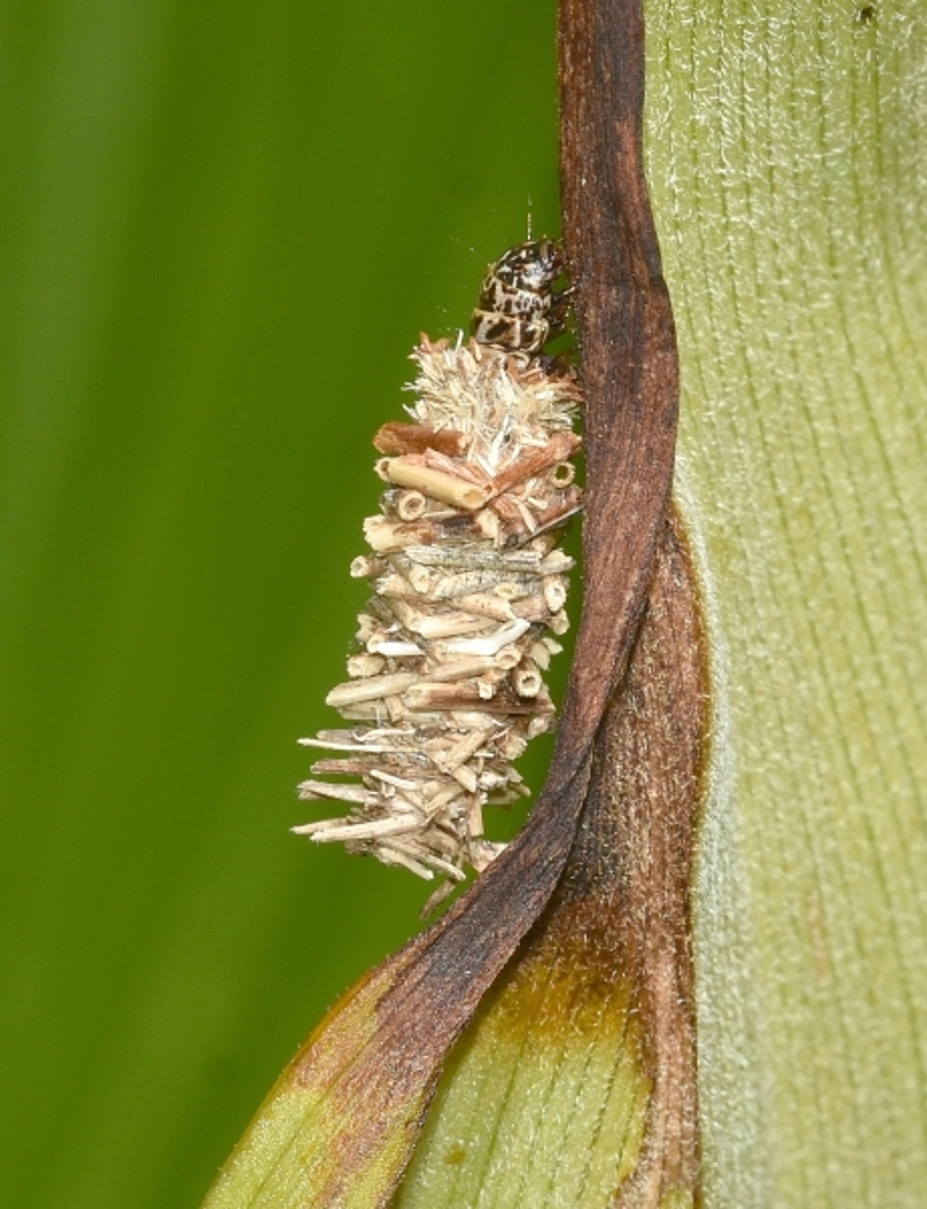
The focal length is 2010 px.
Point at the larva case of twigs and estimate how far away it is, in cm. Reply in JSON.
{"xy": [458, 585], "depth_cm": 7.6}
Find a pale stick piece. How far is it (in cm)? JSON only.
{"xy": [468, 700], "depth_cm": 7.6}
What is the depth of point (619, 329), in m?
0.070
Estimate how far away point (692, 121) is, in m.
0.070
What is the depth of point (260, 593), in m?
0.094
